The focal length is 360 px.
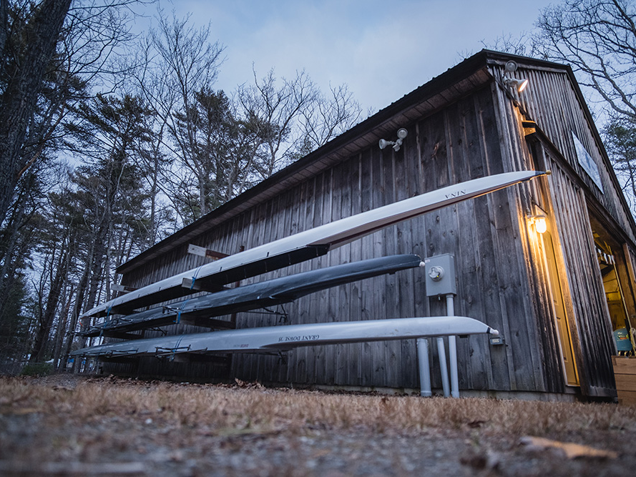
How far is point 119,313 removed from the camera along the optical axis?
9853 millimetres

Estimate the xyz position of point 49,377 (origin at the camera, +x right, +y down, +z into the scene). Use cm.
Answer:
(-571, 294, 757)

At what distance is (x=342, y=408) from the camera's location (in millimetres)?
2056

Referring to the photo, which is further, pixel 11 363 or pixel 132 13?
pixel 11 363

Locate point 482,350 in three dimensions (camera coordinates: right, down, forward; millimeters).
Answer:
(1840, 1258, 4142)

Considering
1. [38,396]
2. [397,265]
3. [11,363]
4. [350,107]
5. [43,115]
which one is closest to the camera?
[38,396]

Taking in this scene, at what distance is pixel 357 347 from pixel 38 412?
4324 millimetres

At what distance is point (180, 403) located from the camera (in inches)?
78.7

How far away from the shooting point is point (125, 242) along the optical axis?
18606mm

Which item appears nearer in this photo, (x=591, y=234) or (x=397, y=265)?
(x=397, y=265)

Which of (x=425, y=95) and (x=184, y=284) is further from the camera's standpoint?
(x=184, y=284)

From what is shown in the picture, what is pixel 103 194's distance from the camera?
15.6 m

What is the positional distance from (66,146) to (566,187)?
8961mm

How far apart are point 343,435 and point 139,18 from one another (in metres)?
7.33

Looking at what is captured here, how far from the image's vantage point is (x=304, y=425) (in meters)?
1.63

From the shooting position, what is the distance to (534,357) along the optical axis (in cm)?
381

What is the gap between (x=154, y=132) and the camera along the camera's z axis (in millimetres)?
14215

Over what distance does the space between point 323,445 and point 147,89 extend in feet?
50.0

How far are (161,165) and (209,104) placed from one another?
3.19m

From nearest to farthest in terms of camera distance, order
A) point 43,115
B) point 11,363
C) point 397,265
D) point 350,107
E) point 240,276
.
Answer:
point 397,265
point 240,276
point 43,115
point 11,363
point 350,107

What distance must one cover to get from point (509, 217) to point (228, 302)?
413 cm

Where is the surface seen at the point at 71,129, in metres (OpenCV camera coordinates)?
(-4.42, -1.96, 6.40)

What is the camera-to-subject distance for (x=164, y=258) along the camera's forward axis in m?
12.1
